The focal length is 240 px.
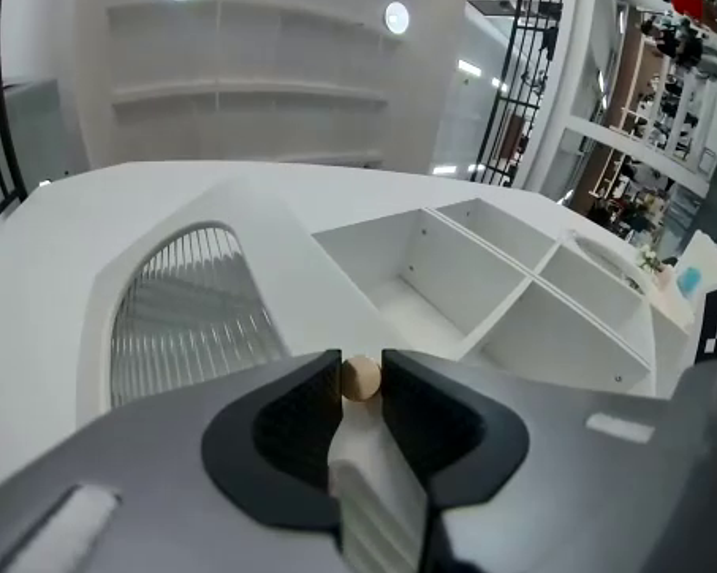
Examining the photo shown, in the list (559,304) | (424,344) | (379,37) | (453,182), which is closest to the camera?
(559,304)

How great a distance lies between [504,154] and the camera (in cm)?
334.4

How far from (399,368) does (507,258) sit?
0.47m

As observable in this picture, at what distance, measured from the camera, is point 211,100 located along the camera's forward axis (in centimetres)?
253.7

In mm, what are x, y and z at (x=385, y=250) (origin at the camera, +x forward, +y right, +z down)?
(594, 68, -89)

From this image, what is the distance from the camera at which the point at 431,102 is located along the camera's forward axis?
3763 millimetres

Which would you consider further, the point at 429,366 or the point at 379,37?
the point at 379,37

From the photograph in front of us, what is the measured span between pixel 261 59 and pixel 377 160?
9.894 feet

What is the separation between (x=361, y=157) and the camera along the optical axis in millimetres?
4454

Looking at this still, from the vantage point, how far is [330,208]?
0.98 m

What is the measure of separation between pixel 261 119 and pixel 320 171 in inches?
118.03

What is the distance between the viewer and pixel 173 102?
7.426 ft

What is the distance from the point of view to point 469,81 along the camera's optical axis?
366.4 cm

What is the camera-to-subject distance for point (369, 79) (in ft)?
11.06

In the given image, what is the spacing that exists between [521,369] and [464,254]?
305 millimetres

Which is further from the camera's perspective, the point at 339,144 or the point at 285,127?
the point at 339,144

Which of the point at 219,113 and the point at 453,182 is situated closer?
the point at 453,182

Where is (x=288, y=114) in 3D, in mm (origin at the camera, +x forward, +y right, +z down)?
(3291, -1201, -2870)

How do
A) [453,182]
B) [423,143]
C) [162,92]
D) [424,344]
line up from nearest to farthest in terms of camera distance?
[424,344] < [453,182] < [162,92] < [423,143]

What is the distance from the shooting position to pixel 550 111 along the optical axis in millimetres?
2207

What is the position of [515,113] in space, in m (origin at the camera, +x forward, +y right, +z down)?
(2.683, 2.478, -2.567)

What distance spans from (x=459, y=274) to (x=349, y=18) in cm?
469.0

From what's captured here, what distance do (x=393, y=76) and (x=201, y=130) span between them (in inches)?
141.59
